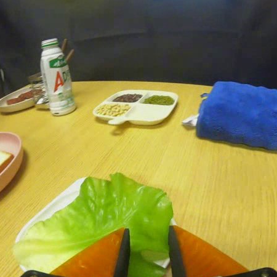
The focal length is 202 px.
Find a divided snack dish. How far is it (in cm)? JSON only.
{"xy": [146, 114], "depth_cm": 40.1}
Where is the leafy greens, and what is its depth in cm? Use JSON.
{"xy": [103, 215], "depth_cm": 15.5}
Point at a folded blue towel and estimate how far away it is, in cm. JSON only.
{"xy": [251, 116], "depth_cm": 28.2}
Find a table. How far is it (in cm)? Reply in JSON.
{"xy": [254, 202], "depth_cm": 19.9}
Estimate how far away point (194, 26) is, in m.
0.547
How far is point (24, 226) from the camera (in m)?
0.172
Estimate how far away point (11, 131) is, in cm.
41.4
